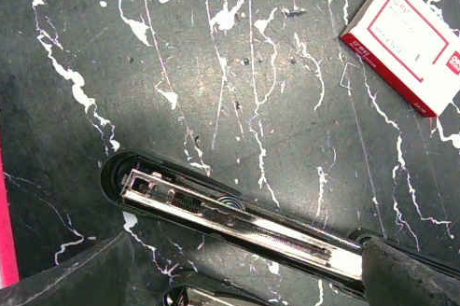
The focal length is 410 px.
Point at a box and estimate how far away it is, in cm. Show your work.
Location: (401, 38)
Edges: (383, 77), (438, 18)
Size in the image = √((438 - 383)² + (77 - 18)²) = 81 px
Real size ≈ 4.1 cm
Depth = focal length · real size / size in the image = 410 · 4.1 / 81 = 20.8 cm
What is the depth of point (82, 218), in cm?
19.7
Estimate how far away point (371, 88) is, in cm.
21.9
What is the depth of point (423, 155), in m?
0.232
